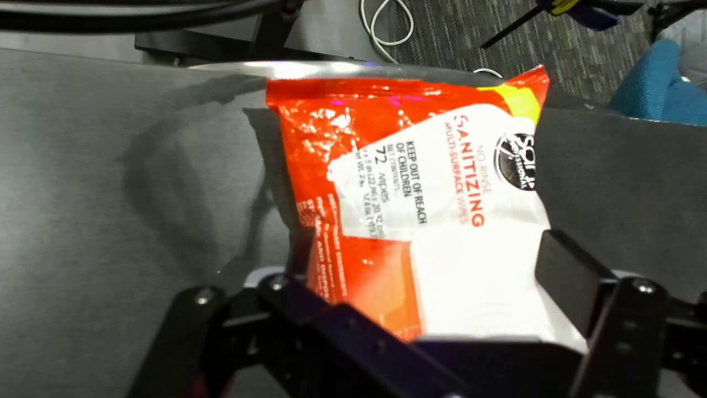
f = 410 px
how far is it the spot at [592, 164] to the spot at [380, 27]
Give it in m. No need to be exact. I'd say 1.04 m.
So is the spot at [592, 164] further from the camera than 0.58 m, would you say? No
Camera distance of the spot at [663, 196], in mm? 327 mm or so.
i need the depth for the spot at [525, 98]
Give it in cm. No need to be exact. It's 22 cm away.
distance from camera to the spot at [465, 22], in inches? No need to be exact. Depth: 53 in.
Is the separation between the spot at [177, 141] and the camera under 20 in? Yes
